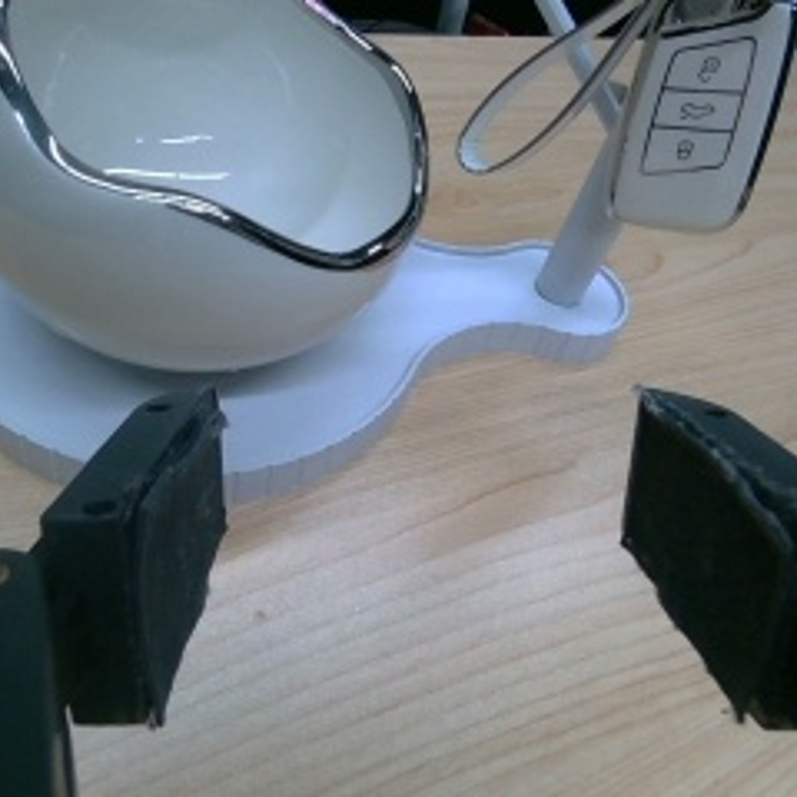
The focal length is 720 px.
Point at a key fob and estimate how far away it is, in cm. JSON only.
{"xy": [718, 51], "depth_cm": 19.3}
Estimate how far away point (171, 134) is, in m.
0.25
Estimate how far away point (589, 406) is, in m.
0.27
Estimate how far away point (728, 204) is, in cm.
21.1
